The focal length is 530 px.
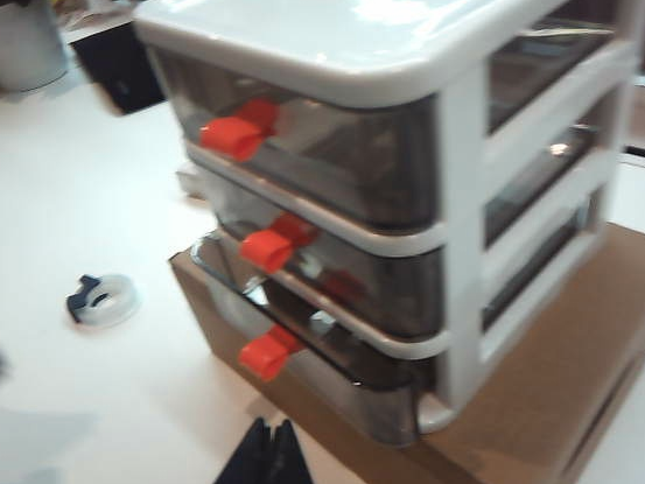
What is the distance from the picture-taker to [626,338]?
0.236 m

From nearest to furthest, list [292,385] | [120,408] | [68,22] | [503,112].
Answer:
[503,112] → [292,385] → [120,408] → [68,22]

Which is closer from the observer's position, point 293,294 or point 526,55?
point 526,55

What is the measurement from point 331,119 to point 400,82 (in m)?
0.032

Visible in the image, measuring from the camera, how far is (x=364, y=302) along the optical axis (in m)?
0.189

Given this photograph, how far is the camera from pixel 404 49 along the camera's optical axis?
4.98 inches

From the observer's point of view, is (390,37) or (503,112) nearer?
(390,37)

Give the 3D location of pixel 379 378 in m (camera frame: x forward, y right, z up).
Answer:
(0.192, 0.021, -0.049)

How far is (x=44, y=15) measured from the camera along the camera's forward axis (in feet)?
2.712

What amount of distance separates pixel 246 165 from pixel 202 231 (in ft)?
1.043

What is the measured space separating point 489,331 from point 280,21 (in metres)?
0.153

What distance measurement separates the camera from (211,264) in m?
0.262

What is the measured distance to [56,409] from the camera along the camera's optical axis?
0.370m

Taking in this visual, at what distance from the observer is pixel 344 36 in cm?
14.1

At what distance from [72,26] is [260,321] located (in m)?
1.079

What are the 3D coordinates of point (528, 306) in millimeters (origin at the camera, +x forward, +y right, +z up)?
(241, 93, -29)

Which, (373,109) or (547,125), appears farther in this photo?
(547,125)

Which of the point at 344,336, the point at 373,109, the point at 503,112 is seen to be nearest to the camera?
the point at 373,109

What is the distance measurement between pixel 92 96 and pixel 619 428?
31.18 inches

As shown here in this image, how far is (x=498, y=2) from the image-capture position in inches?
5.45

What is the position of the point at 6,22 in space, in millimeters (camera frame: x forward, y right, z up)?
(781, -466, 323)

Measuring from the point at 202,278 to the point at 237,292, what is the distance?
0.072m

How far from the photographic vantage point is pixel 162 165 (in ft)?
1.995
